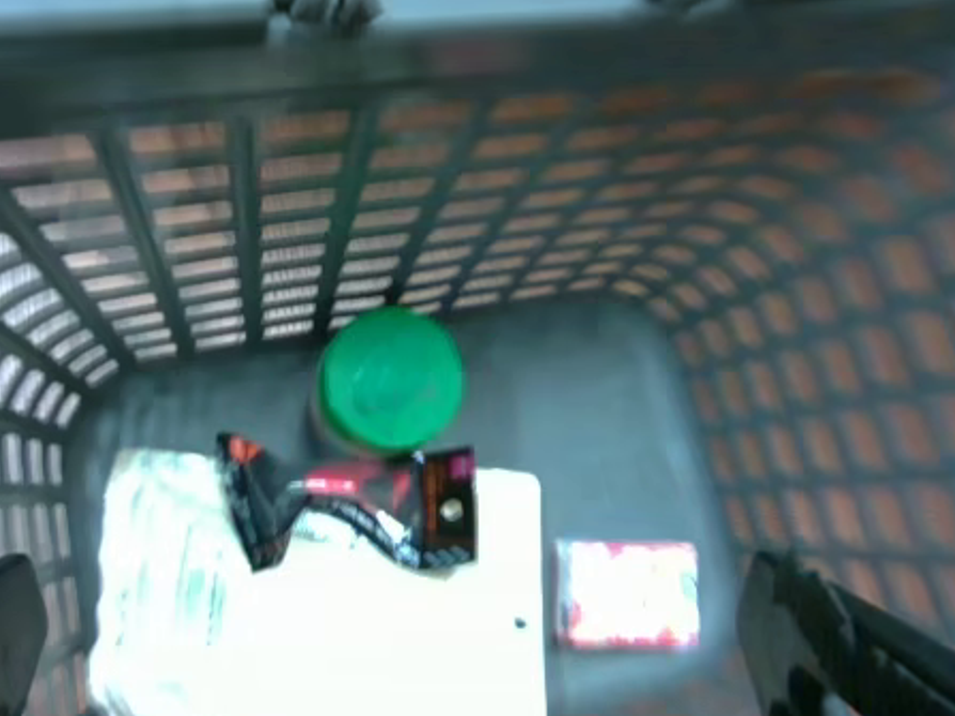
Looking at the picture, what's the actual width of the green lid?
Something like 66 millimeters.

